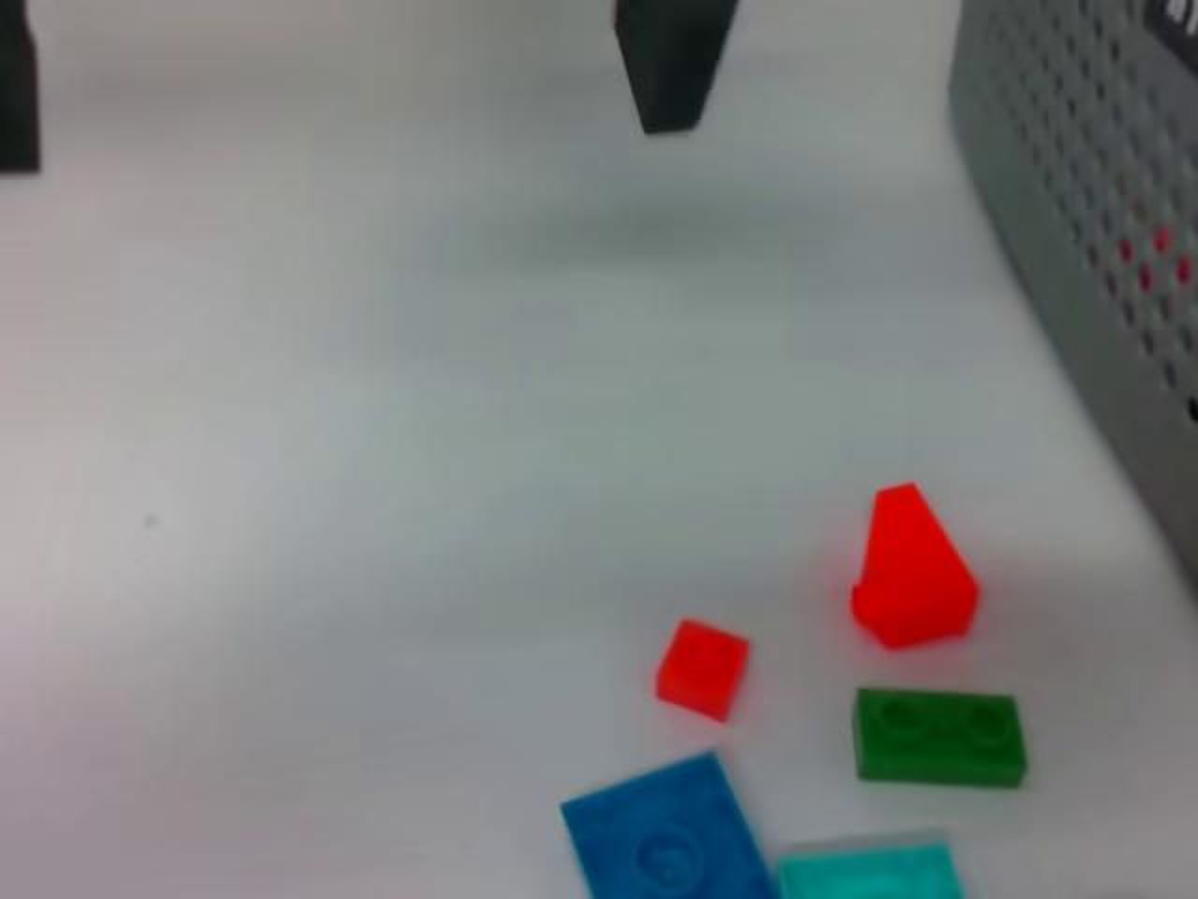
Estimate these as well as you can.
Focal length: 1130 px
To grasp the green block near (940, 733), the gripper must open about 18 mm.
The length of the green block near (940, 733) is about 32 mm.
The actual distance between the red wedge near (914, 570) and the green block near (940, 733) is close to 35 mm.
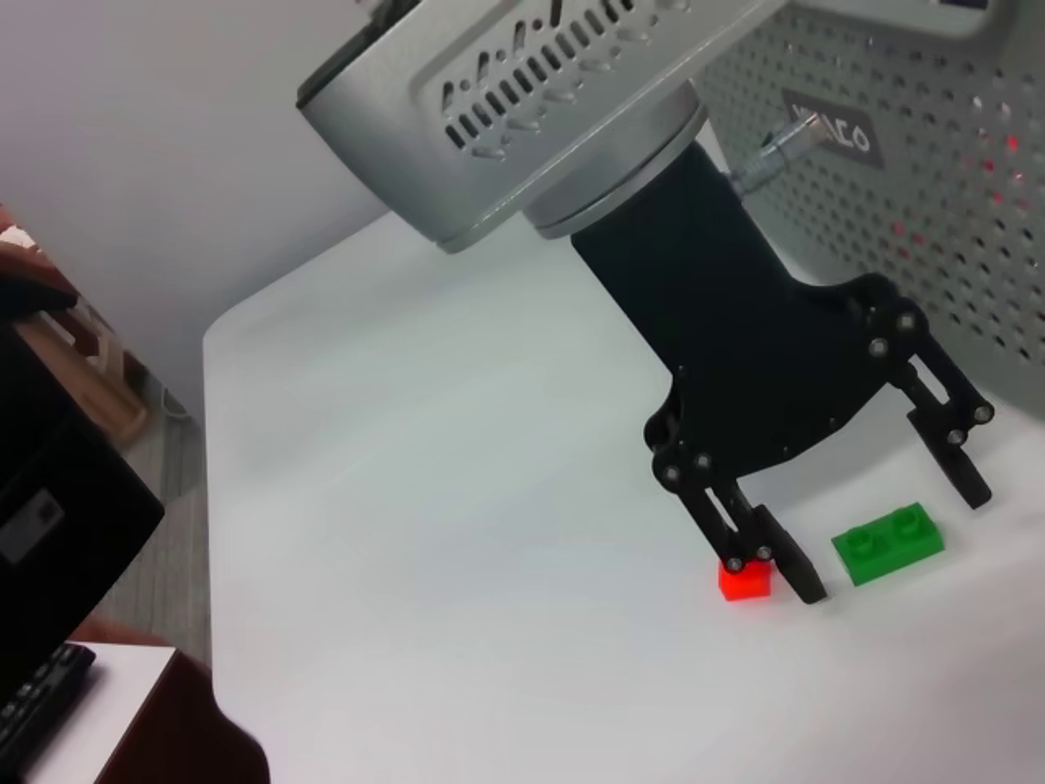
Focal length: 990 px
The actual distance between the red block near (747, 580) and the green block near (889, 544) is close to 48 mm.
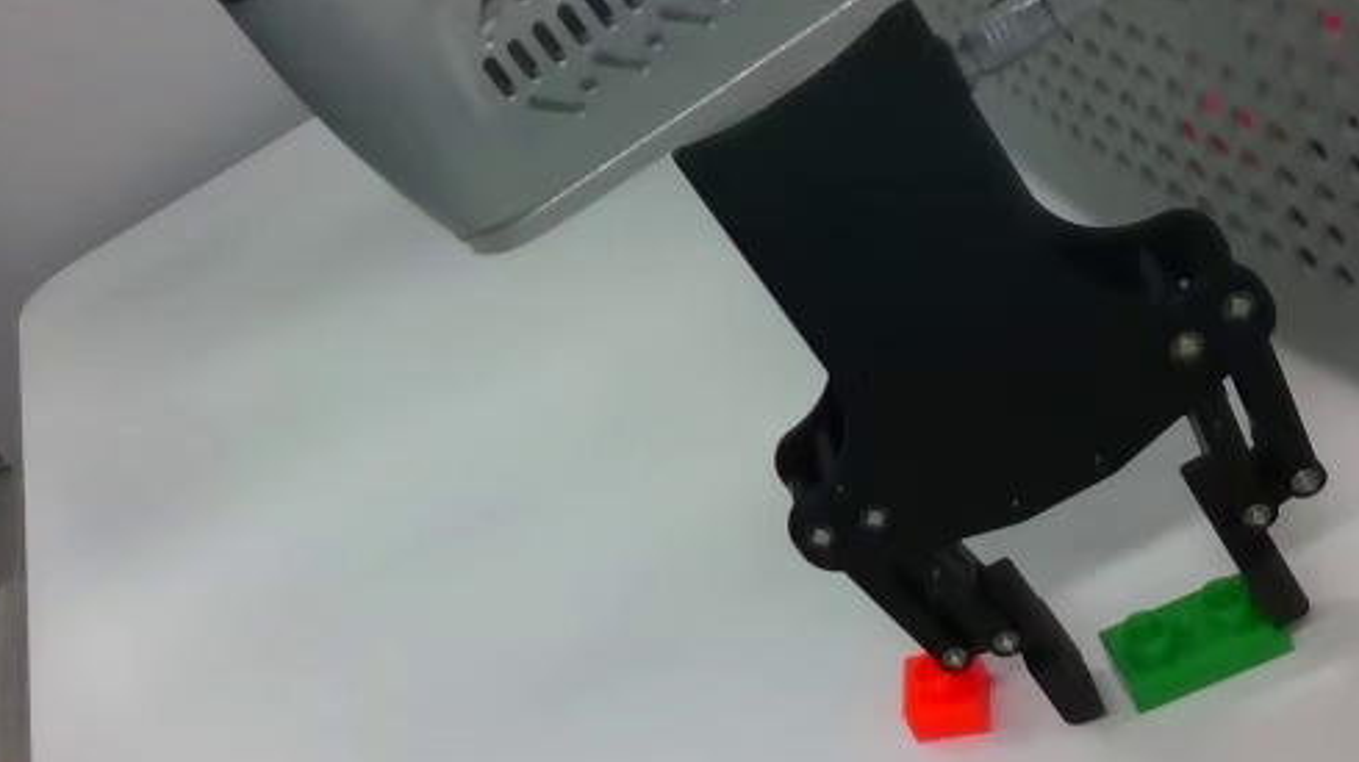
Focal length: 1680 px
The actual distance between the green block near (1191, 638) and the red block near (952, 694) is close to 46 mm.
